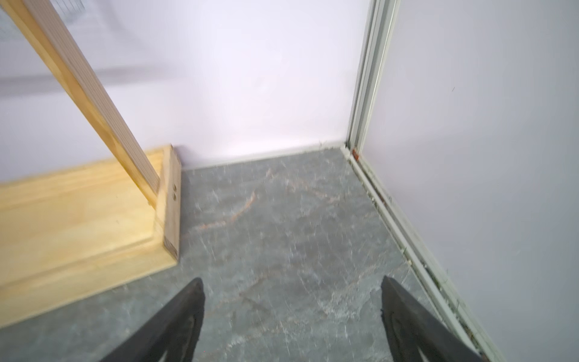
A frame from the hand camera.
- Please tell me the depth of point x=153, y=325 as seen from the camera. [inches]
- That's 2.6 in.
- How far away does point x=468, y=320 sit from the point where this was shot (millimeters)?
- It's roughly 254 mm from the lens.
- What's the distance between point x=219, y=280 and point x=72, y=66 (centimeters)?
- Somewhere around 27.7 cm.
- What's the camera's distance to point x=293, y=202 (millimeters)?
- Looks like 386 mm.
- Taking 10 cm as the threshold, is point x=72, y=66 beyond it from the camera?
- yes
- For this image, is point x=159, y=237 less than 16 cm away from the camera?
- no
